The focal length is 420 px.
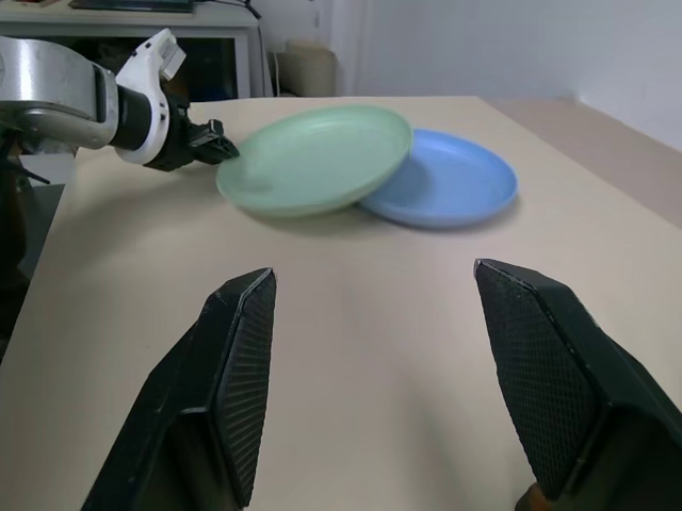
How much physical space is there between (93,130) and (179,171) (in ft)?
0.455

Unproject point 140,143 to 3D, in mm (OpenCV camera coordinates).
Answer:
(-167, -96, 357)

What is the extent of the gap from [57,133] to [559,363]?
0.349 meters

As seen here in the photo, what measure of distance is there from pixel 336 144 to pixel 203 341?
16.86 inches

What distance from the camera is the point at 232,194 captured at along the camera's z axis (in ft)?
1.281

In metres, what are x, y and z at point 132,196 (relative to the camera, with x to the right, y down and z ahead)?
(-0.198, -0.058, 0.410)

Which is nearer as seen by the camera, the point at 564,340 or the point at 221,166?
the point at 564,340

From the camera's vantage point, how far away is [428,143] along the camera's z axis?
1.600 ft

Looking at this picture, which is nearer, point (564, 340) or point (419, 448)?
point (564, 340)

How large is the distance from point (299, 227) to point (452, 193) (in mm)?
161

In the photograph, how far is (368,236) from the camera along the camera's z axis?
36.7cm

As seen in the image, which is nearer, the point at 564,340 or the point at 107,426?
the point at 564,340

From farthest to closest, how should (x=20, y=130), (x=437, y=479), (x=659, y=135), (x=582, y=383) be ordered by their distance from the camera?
(x=659, y=135), (x=20, y=130), (x=437, y=479), (x=582, y=383)

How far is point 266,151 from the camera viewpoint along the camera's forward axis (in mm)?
475

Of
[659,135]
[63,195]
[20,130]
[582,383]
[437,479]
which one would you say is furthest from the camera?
[659,135]

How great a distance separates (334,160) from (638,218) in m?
0.316

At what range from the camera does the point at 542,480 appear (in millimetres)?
71

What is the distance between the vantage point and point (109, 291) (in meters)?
0.310

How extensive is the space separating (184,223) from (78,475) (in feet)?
0.722

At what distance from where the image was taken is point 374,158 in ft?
1.405

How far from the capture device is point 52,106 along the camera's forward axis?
0.929 ft

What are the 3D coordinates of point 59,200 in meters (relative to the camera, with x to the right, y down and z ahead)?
(-0.267, -0.053, 0.403)

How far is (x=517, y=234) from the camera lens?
1.257ft
